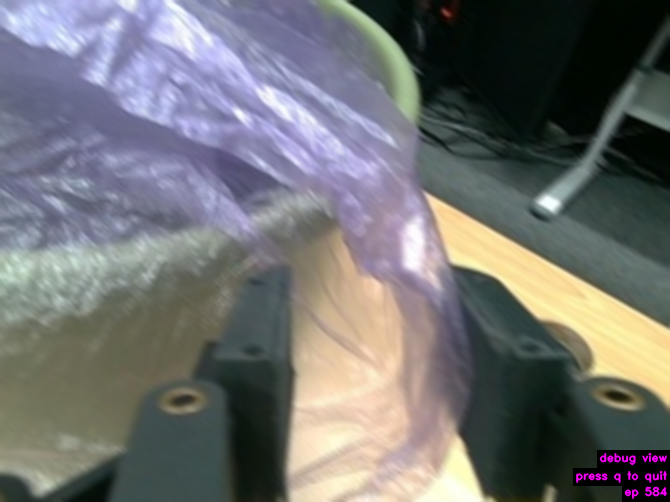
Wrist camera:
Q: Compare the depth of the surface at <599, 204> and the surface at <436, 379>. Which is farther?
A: The surface at <599, 204>.
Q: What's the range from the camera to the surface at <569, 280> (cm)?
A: Approx. 43.3 cm.
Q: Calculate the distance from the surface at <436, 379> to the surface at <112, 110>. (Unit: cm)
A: Approx. 19.5 cm.
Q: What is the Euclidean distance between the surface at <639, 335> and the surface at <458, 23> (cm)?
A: Approx. 177.0 cm.
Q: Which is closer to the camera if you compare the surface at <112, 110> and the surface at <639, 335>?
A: The surface at <112, 110>.
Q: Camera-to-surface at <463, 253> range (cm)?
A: Approx. 43.5 cm.
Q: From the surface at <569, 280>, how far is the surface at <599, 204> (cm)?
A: Approx. 150.0 cm.
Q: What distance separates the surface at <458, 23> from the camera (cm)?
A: Approx. 193.1 cm.
